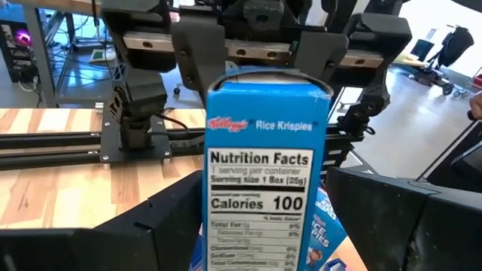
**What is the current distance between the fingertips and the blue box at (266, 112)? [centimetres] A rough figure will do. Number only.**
5

